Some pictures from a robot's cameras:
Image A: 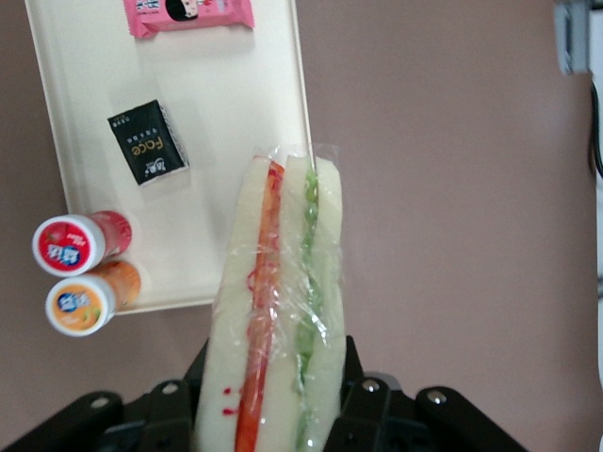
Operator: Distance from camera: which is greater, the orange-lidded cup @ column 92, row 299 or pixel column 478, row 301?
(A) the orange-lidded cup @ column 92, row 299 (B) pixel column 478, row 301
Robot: (B) pixel column 478, row 301
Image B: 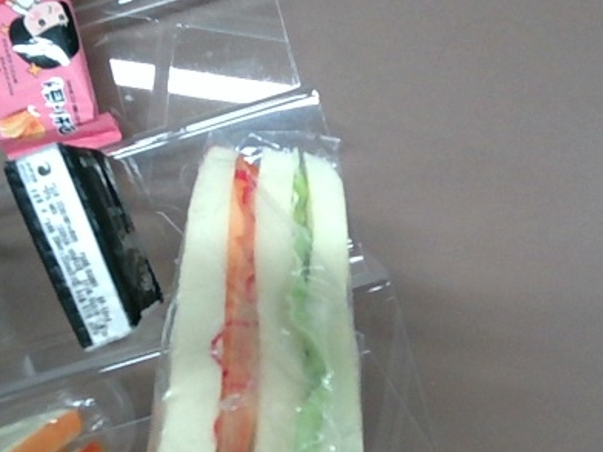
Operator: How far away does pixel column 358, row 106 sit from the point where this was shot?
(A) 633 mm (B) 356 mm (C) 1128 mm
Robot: (B) 356 mm
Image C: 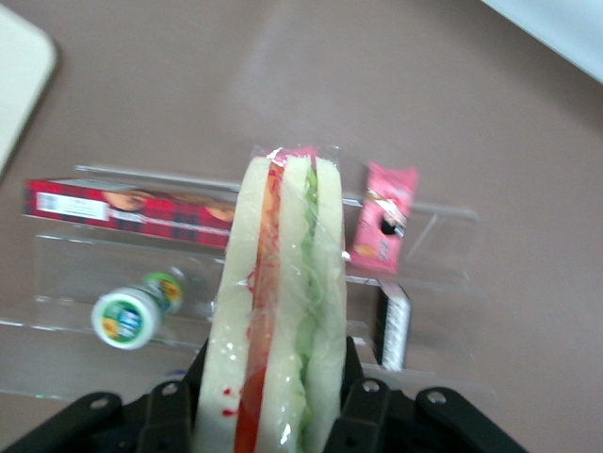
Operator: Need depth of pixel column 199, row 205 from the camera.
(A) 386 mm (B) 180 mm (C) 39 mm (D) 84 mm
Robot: (A) 386 mm
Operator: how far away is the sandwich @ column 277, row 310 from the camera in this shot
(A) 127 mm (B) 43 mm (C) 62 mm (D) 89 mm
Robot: (A) 127 mm
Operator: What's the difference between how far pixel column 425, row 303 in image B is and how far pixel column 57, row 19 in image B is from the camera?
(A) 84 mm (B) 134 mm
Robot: (A) 84 mm
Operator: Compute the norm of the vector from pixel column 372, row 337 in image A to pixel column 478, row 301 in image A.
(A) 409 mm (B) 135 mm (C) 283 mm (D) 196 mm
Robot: (B) 135 mm
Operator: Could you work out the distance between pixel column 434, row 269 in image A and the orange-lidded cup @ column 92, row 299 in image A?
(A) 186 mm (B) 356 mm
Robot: (B) 356 mm
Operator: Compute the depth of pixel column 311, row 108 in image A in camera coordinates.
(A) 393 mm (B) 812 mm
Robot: (A) 393 mm
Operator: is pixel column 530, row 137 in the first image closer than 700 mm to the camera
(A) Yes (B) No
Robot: (A) Yes
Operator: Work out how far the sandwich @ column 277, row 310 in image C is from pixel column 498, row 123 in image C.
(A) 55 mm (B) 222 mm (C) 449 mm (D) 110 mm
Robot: (C) 449 mm
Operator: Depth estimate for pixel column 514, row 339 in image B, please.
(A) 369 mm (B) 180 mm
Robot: (A) 369 mm
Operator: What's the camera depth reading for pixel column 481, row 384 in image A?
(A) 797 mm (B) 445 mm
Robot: (B) 445 mm
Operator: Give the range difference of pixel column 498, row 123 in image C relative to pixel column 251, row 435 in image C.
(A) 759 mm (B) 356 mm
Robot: (B) 356 mm
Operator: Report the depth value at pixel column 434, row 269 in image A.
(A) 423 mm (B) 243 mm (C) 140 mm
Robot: (A) 423 mm
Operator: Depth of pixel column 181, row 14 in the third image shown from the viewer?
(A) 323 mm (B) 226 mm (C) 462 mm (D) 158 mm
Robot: (C) 462 mm
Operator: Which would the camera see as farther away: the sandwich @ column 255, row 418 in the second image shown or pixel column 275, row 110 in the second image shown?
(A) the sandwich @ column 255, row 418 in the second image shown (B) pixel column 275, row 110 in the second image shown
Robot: (B) pixel column 275, row 110 in the second image shown
